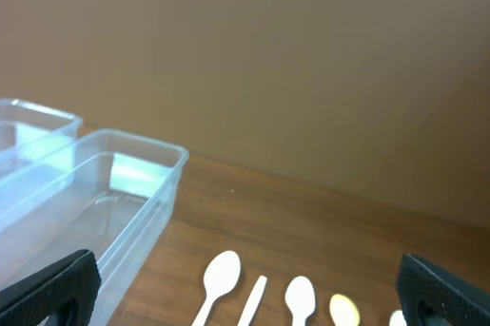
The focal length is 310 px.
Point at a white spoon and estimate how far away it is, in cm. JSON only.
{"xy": [300, 297], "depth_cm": 34.1}
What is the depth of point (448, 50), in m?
0.52
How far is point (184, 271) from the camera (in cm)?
35.2
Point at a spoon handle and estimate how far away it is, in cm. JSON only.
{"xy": [205, 311], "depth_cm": 30.9}
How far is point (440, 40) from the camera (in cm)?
51.5
